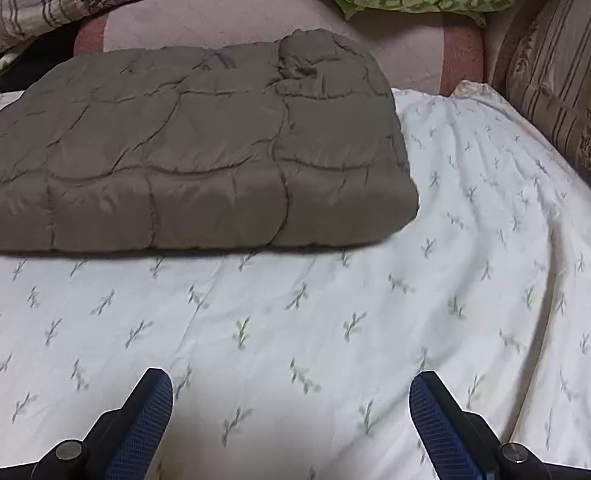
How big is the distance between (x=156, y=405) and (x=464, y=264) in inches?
10.84

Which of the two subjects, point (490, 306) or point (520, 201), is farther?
point (520, 201)

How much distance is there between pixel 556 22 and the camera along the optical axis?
45.9cm

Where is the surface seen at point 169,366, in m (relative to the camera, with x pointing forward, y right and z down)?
(0.233, -0.085, 0.084)

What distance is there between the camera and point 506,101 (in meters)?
0.585

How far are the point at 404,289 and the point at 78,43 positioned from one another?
29.85 inches

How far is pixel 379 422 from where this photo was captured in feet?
0.657

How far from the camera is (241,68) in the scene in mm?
365

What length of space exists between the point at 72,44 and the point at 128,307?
0.707 metres

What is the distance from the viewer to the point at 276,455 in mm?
189

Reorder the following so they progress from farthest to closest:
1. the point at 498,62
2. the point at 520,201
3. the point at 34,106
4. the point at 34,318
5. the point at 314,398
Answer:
the point at 498,62, the point at 520,201, the point at 34,106, the point at 34,318, the point at 314,398

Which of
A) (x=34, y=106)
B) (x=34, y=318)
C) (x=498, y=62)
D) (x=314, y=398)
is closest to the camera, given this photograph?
(x=314, y=398)

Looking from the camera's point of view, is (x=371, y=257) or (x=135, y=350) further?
(x=371, y=257)

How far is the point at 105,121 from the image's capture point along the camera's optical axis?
0.944 feet

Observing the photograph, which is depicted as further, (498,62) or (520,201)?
(498,62)

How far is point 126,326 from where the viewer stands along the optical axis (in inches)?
10.13

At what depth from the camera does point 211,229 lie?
0.282m

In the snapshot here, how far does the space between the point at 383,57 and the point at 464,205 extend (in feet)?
1.223

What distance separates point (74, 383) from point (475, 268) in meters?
0.326

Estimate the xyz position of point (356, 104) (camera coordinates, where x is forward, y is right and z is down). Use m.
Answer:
(0.321, 0.055, -0.123)

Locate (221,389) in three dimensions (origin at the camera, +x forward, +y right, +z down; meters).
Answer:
(0.222, -0.047, 0.094)

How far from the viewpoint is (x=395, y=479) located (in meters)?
0.174

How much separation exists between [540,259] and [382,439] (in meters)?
0.240
